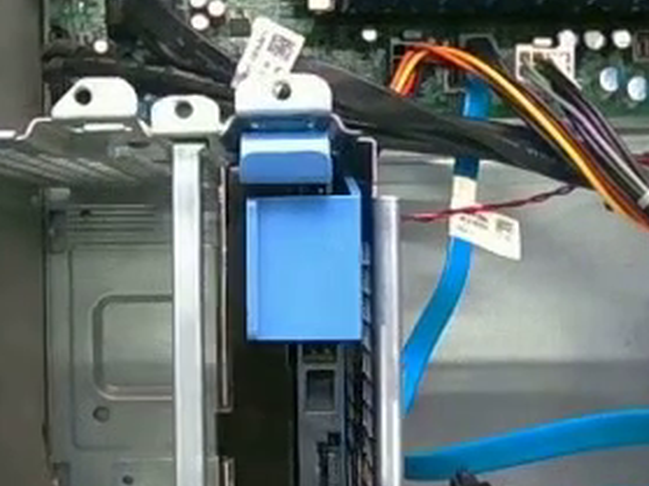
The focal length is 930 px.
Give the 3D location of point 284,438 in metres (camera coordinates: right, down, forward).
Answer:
(-0.007, 0.036, 0.171)

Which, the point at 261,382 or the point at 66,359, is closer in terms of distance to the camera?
the point at 261,382

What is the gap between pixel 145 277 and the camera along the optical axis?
318mm

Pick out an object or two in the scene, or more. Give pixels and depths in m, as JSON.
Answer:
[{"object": "disk", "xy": [301, 349], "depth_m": 0.170}]

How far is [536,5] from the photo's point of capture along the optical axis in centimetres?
29.9

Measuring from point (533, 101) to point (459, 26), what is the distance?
5.9 cm

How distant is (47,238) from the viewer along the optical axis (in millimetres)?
316

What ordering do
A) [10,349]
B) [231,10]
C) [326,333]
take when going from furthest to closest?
[231,10]
[10,349]
[326,333]

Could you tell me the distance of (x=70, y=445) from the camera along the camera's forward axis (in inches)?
12.42

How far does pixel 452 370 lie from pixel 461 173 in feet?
0.291

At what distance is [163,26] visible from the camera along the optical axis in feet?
0.819

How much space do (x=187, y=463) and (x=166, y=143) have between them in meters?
0.062

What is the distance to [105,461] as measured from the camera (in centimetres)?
31.7

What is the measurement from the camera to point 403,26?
0.306 m

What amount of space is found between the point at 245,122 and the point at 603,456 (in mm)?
221

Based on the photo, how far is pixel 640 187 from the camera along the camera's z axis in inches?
10.01

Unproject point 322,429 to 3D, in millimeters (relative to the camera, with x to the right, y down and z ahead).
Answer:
(-1, 34, 171)
